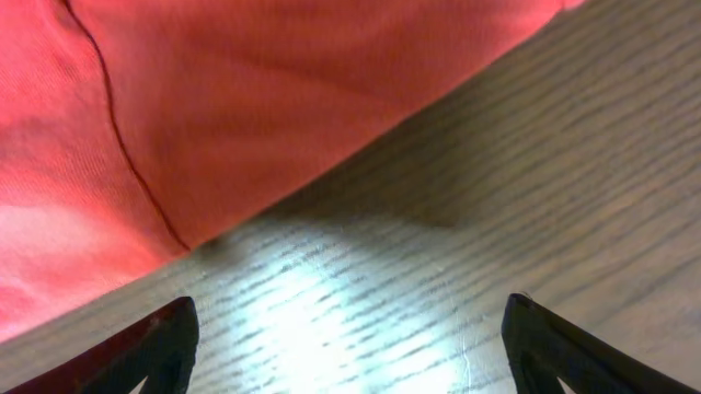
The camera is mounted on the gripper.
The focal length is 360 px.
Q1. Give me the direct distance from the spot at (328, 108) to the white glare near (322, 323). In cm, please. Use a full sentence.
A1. The estimated distance from the white glare near (322, 323) to the spot at (328, 108) is 7.5 cm.

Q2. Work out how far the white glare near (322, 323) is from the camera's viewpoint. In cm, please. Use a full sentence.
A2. The distance between the lens and the white glare near (322, 323) is 12.7 cm.

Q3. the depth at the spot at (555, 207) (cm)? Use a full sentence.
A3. The distance between the lens and the spot at (555, 207) is 12.2 cm.

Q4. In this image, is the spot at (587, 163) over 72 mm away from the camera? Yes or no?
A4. yes

